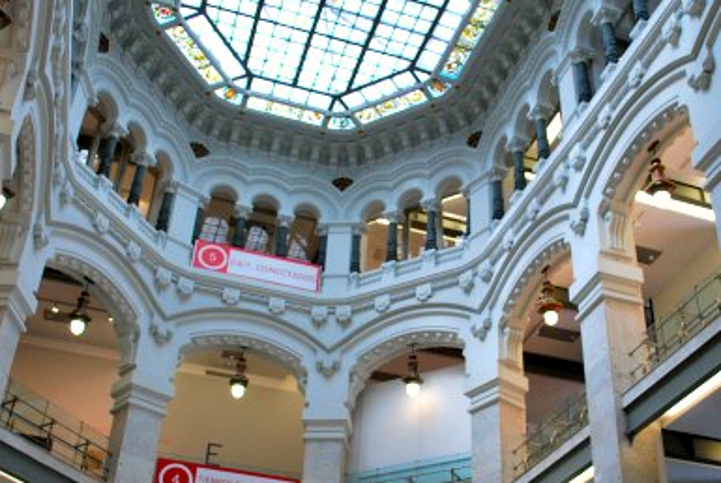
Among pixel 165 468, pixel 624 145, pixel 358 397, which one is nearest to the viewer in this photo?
pixel 624 145

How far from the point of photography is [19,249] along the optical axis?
19.1m

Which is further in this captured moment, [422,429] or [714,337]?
[422,429]

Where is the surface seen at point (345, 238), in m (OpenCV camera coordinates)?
(-0.41, -0.07, 27.11)

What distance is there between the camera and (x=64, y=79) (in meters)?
19.3

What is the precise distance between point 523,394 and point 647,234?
448 cm

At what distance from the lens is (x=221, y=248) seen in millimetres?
25060

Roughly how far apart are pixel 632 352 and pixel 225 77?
14.2 meters

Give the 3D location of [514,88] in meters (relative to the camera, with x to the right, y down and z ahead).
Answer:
(3.93, -3.90, 24.80)

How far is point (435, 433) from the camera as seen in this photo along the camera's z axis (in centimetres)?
2399

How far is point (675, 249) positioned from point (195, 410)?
14.1 meters

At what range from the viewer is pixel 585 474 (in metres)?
17.7

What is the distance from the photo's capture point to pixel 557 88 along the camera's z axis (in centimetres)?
2315

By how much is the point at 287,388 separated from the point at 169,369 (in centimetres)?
613

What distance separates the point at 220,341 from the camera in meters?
24.6

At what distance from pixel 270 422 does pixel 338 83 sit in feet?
32.4

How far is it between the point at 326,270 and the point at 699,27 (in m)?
13.0

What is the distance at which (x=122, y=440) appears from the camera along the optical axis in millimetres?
21538

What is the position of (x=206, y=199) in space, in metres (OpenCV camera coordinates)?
(-4.14, -1.13, 26.51)

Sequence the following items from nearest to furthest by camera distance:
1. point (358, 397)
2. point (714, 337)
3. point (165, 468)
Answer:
point (714, 337) < point (165, 468) < point (358, 397)

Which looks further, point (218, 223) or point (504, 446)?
point (218, 223)

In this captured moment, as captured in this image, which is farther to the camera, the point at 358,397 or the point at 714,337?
the point at 358,397

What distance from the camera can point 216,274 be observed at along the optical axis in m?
24.8
